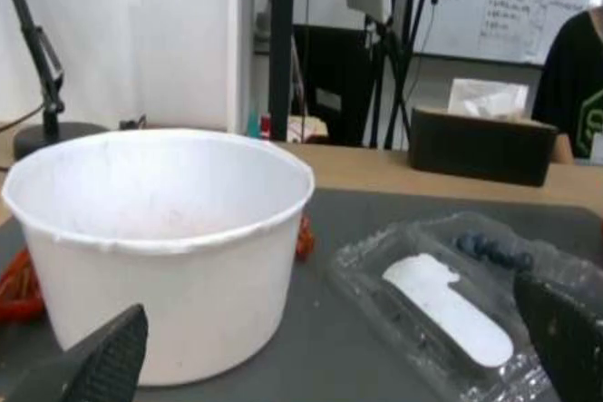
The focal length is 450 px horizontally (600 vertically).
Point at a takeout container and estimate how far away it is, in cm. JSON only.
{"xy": [171, 220], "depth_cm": 44.5}
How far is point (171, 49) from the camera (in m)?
0.76
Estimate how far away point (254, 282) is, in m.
0.29
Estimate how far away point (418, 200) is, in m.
0.64
